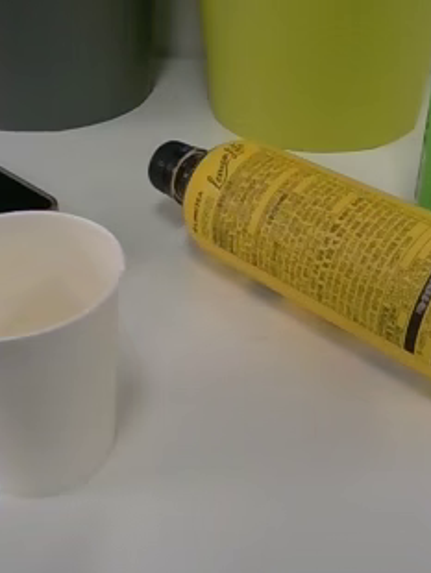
What's the camera's distance to the white paper cup at pixel <19, 368>? Give it in cm. Don't use digits. Answer: twenty-two centimetres
What's the camera's distance to the point at <426, 320>? Give it in cm. Don't use digits. Answer: twenty-eight centimetres
What's the camera's distance to the yellow bottle at pixel <350, 259>? Give it in cm. Don't use digits. Answer: twenty-nine centimetres
What's the camera's distance to the point at <89, 4>? Give it in cm. Don't use digits. Answer: forty-seven centimetres
What's the camera's distance to the point at <50, 45>? Give it in cm. Don't use digits. Answer: forty-seven centimetres
